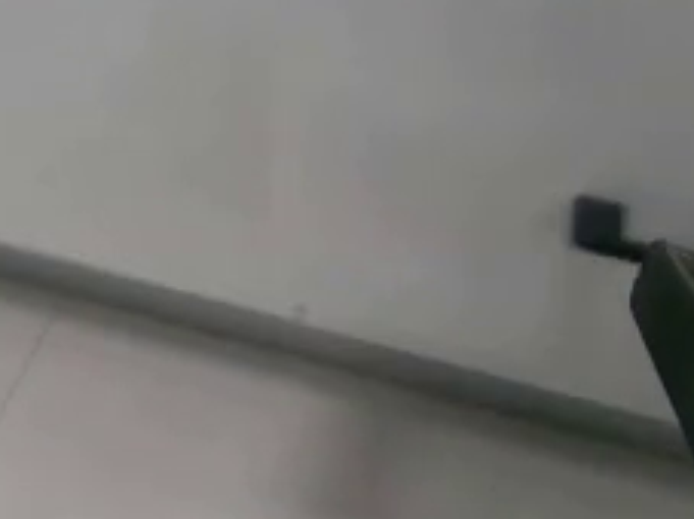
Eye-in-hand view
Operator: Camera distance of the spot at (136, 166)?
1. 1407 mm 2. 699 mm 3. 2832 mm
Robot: 2
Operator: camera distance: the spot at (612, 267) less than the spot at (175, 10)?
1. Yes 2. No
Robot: 1
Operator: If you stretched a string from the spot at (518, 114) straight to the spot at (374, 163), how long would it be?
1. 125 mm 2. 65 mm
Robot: 2
